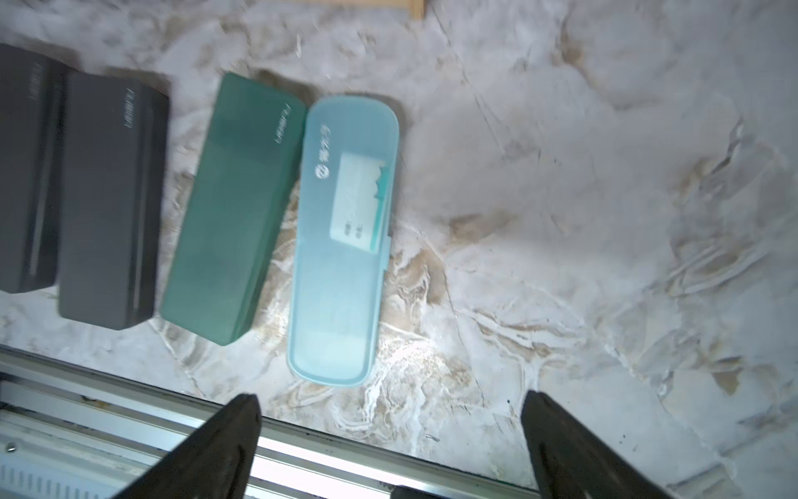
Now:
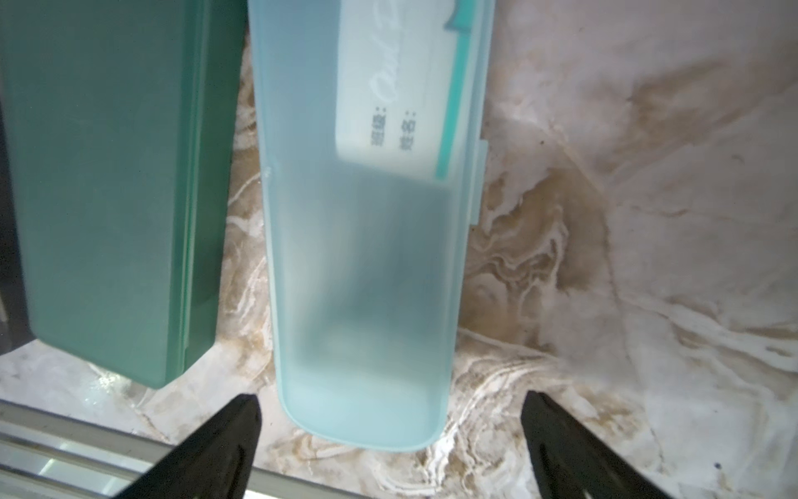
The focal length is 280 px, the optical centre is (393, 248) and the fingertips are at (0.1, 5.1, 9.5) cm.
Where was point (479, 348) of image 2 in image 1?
[393, 334]
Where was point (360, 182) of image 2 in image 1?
[339, 248]
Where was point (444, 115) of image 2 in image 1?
[373, 226]
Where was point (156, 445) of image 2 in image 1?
[194, 402]
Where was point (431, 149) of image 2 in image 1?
[368, 239]
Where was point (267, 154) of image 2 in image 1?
[300, 233]
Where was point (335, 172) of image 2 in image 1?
[328, 243]
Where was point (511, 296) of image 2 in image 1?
[407, 306]
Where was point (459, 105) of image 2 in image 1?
[379, 224]
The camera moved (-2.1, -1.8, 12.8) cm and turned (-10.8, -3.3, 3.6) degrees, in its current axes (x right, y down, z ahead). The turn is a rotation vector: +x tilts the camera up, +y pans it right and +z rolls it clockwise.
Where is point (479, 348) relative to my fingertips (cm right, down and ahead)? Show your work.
In image 1: (393, 334)
Lens distortion: small
Without the rotation = (393, 334) rotated by (10.8, 3.3, -3.6) degrees = (412, 278)
Shift in y = 278 - 348 = -70 px
Pixels from centre = 278 - 248 = 30 px
Depth = (focal length * move down - pixels from centre * move ahead) / shift = (280 * (-1.8) - 30 * 12.8) / (-70) = (-504 - 384) / (-70) = -888 / (-70) = 12.7 cm
Right of the camera ≈ 3.9 cm
Down from the camera ≈ 4.2 cm
Offset = (right, down, depth) - fingertips = (3.9, 4.2, 12.7) - (0.1, 5.1, 9.5) = (3.8, -0.9, 3.2) cm
Is that point where the fingertips would close? no
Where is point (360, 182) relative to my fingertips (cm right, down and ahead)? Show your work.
In image 1: (339, 248)
Lens distortion: small, but non-square pixels can throw off triangulation
Estimated depth ≈ 9.2 cm
Right of the camera ≈ -1.1 cm
Down from the camera ≈ -2.0 cm
Offset = (right, down, depth) - fingertips = (-1.1, -2.0, 9.2) - (0.1, 5.1, 9.5) = (-1.2, -7.1, -0.3) cm
Is that point where the fingertips would close? no
